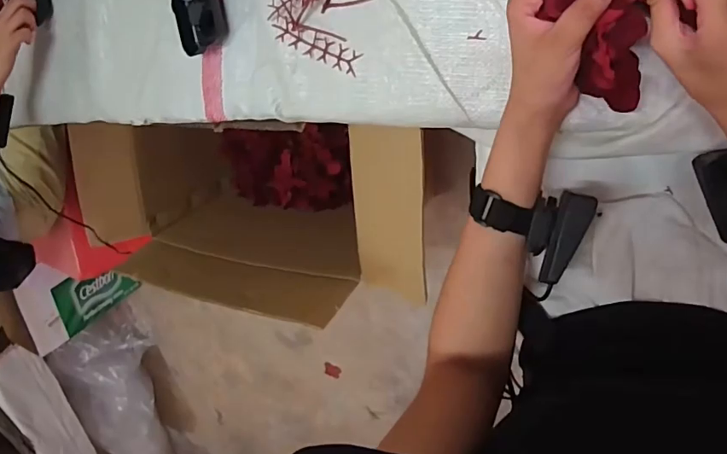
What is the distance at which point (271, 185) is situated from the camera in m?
1.062

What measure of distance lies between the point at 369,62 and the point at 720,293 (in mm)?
356

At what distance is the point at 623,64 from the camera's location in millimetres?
297

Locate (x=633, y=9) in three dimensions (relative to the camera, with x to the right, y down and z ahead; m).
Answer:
(0.161, -0.135, 0.273)

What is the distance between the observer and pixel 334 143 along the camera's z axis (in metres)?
1.014

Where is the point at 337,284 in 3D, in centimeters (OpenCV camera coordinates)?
(-4.2, 8.8, 82.0)

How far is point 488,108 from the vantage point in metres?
0.400

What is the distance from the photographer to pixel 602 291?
0.395 m

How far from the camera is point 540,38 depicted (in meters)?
0.314

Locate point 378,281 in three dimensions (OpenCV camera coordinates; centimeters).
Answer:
(2.0, 7.7, 76.3)

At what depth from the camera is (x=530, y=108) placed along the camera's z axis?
0.342 m

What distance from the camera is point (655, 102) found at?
34.5cm

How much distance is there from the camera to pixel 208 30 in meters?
0.473
